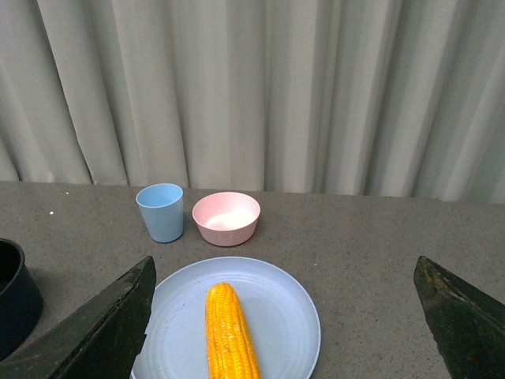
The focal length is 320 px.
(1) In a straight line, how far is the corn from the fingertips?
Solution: 26.5 cm
